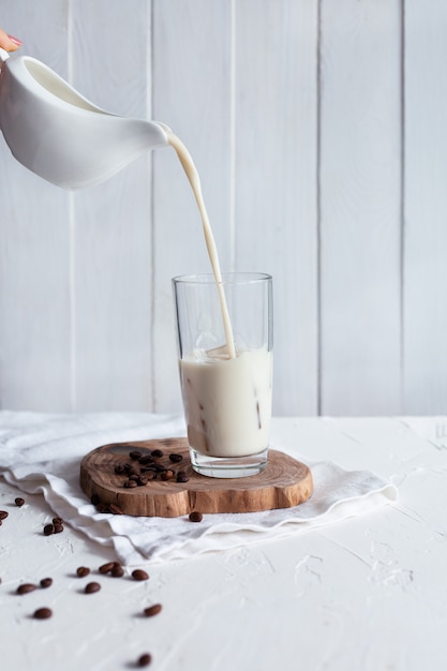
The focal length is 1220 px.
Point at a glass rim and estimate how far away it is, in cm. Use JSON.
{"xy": [224, 278], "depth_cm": 91.2}
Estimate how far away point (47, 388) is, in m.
1.144
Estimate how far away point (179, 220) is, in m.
1.122
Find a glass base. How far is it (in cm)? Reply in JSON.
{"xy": [228, 464], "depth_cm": 87.2}
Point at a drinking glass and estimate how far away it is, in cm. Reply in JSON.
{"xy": [226, 369], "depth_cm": 86.0}
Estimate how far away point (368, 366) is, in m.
1.156
